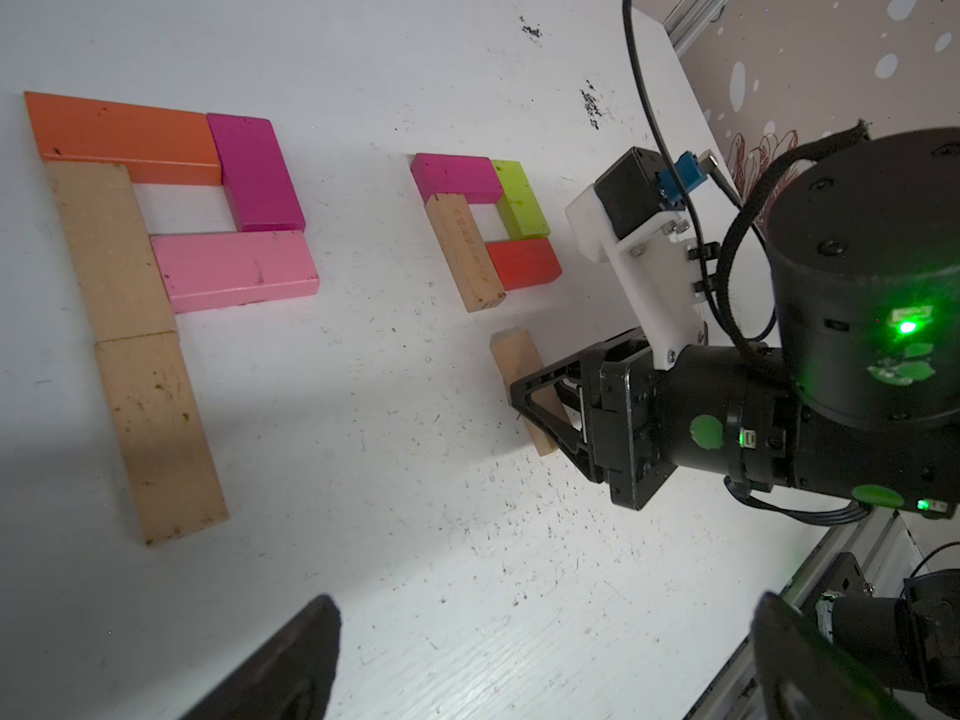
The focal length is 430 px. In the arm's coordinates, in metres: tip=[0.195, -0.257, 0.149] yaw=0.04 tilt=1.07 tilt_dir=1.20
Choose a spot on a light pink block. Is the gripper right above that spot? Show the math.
Light pink block: pixel (235, 267)
Going straight down, the gripper lands at: (367, 606)
Error right in the image: about -0.087 m
Error up in the image: about 0.130 m
Image right, in the arm's axes = (cos(yaw), sin(yaw)) = (cos(0.04), sin(0.04)) = (0.999, 0.040)
Image up, in the arm's axes = (-sin(yaw), cos(yaw)) = (-0.040, 0.999)
Move = error right * image right + error up * image up = -0.087 * (0.999, 0.040) + 0.130 * (-0.040, 0.999) = (-0.092, 0.126) m
New position = tip + move = (0.195, -0.257) + (-0.092, 0.126) = (0.103, -0.131) m
Distance to move = sqrt((-0.092)^2 + 0.126^2) = 0.156 m
Lined up (within 0.02 m)? 0.156 >= 0.02, so no
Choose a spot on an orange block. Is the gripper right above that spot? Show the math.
Orange block: pixel (159, 140)
Going straight down, the gripper lands at: (367, 606)
Error right in the image: about -0.129 m
Error up in the image: about 0.178 m
Image right, in the arm's axes = (cos(yaw), sin(yaw)) = (cos(0.04), sin(0.04)) = (0.999, 0.040)
Image up, in the arm's axes = (-sin(yaw), cos(yaw)) = (-0.040, 0.999)
Move = error right * image right + error up * image up = -0.129 * (0.999, 0.040) + 0.178 * (-0.040, 0.999) = (-0.136, 0.173) m
New position = tip + move = (0.195, -0.257) + (-0.136, 0.173) = (0.059, -0.084) m
Distance to move = sqrt((-0.136)^2 + 0.173^2) = 0.220 m
Lined up (within 0.02 m)? 0.220 >= 0.02, so no
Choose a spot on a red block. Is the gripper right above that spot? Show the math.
Red block: pixel (526, 262)
Going straight down, the gripper lands at: (367, 606)
Error right in the image: about 0.069 m
Error up in the image: about 0.206 m
Image right, in the arm's axes = (cos(yaw), sin(yaw)) = (cos(0.04), sin(0.04)) = (0.999, 0.040)
Image up, in the arm's axes = (-sin(yaw), cos(yaw)) = (-0.040, 0.999)
Move = error right * image right + error up * image up = 0.069 * (0.999, 0.040) + 0.206 * (-0.040, 0.999) = (0.061, 0.209) m
New position = tip + move = (0.195, -0.257) + (0.061, 0.209) = (0.256, -0.048) m
Distance to move = sqrt(0.061^2 + 0.209^2) = 0.218 m
Lined up (within 0.02 m)? 0.218 >= 0.02, so no
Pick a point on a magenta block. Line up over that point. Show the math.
Magenta block: pixel (256, 180)
Going straight down, the gripper lands at: (367, 606)
Error right in the image: about -0.091 m
Error up in the image: about 0.179 m
Image right, in the arm's axes = (cos(yaw), sin(yaw)) = (cos(0.04), sin(0.04)) = (0.999, 0.040)
Image up, in the arm's axes = (-sin(yaw), cos(yaw)) = (-0.040, 0.999)
Move = error right * image right + error up * image up = -0.091 * (0.999, 0.040) + 0.179 * (-0.040, 0.999) = (-0.098, 0.175) m
New position = tip + move = (0.195, -0.257) + (-0.098, 0.175) = (0.097, -0.082) m
Distance to move = sqrt((-0.098)^2 + 0.175^2) = 0.201 m
Lined up before moving (within 0.02 m)? 0.201 >= 0.02, so no
